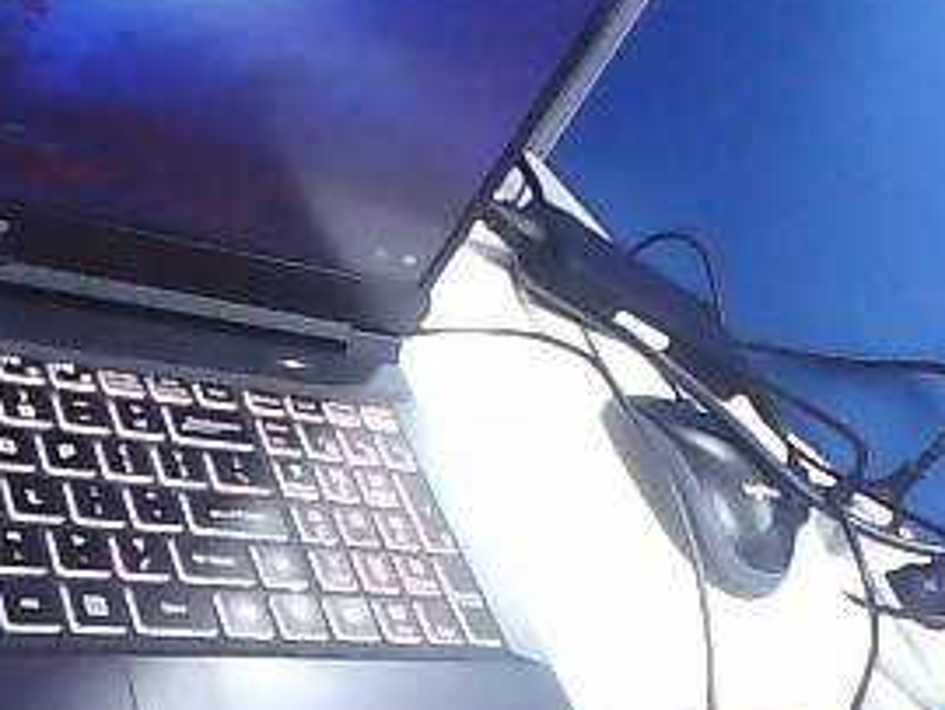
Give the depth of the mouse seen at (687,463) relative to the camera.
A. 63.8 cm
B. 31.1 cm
A.
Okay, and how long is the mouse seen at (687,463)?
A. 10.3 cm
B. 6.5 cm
A.
